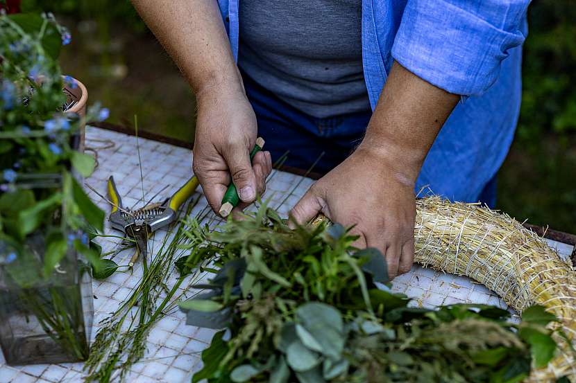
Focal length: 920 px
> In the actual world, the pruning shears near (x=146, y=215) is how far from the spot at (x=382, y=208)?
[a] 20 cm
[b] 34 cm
[b]
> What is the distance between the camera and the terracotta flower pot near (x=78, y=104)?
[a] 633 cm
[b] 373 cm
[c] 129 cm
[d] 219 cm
[c]
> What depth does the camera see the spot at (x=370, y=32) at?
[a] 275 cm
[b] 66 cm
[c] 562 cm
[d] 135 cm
[d]
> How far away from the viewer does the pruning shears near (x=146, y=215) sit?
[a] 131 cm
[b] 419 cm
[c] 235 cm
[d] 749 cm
[a]
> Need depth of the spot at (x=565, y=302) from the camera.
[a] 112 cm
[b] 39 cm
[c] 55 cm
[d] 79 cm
[a]
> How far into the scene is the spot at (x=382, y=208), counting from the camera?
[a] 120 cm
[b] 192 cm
[a]
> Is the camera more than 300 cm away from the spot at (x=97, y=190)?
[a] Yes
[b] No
[b]
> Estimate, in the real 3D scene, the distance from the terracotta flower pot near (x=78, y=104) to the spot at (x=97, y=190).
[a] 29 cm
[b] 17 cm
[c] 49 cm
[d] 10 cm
[b]
